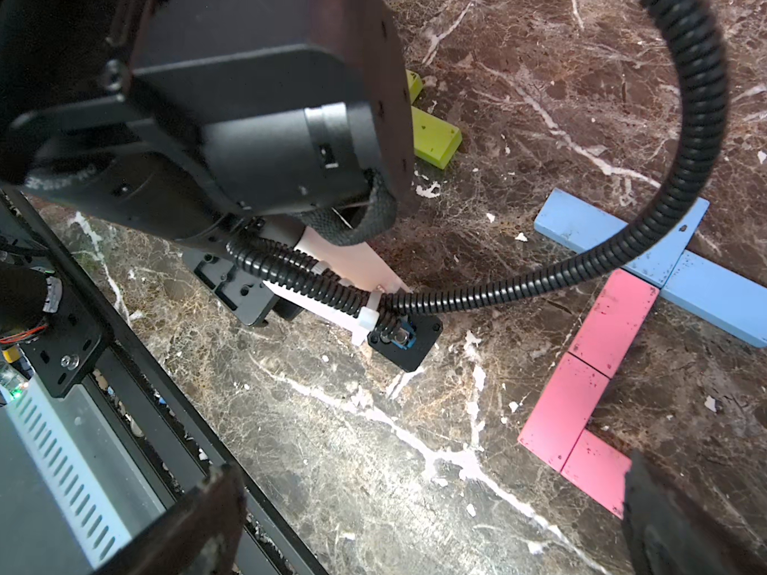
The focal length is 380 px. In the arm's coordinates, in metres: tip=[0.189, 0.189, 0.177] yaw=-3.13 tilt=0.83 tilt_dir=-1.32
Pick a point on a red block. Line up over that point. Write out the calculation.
Red block: at (598, 467)
Spot straight below the gripper: (495, 435)
Gap right in the image ≈ 0.060 m
Gap up in the image ≈ -0.014 m
Image right, in the arm's axes = (cos(yaw), sin(yaw)) = (cos(-3.13), sin(-3.13)) = (-1.000, -0.012)
Image up, in the arm's axes = (-sin(yaw), cos(yaw)) = (0.012, -1.000)
Move = gap right · image right + gap up · image up = 0.060 · (-1.000, -0.012) + (-0.014) · (0.012, -1.000) = (-0.060, 0.013) m
New position = tip + move = (0.189, 0.189) + (-0.060, 0.013) = (0.129, 0.202) m
Distance to move = √((-0.060)² + 0.013²) = 0.061 m
Lined up already (within 0.02 m)? 0.061 ≥ 0.02, so no
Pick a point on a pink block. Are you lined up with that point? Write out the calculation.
Pink block: at (620, 309)
Spot straight below the gripper: (495, 435)
Gap right in the image ≈ 0.084 m
Gap up in the image ≈ 0.071 m
Image right, in the arm's axes = (cos(yaw), sin(yaw)) = (cos(-3.13), sin(-3.13)) = (-1.000, -0.012)
Image up, in the arm's axes = (-sin(yaw), cos(yaw)) = (0.012, -1.000)
Move = gap right · image right + gap up · image up = 0.084 · (-1.000, -0.012) + 0.071 · (0.012, -1.000) = (-0.083, -0.072) m
New position = tip + move = (0.189, 0.189) + (-0.083, -0.072) = (0.106, 0.117) m
Distance to move = √((-0.083)² + (-0.072)²) = 0.110 m
Lined up (within 0.02 m)? 0.110 ≥ 0.02, so no
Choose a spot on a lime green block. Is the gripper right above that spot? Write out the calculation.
Lime green block: at (437, 136)
Spot straight below the gripper: (495, 435)
Gap right in the image ≈ -0.034 m
Gap up in the image ≈ 0.207 m
Image right, in the arm's axes = (cos(yaw), sin(yaw)) = (cos(-3.13), sin(-3.13)) = (-1.000, -0.012)
Image up, in the arm's axes = (-sin(yaw), cos(yaw)) = (0.012, -1.000)
Move = gap right · image right + gap up · image up = -0.034 · (-1.000, -0.012) + 0.207 · (0.012, -1.000) = (0.036, -0.207) m
New position = tip + move = (0.189, 0.189) + (0.036, -0.207) = (0.225, -0.018) m
Distance to move = √(0.036² + (-0.207)²) = 0.210 m
Lined up (within 0.02 m)? 0.210 ≥ 0.02, so no
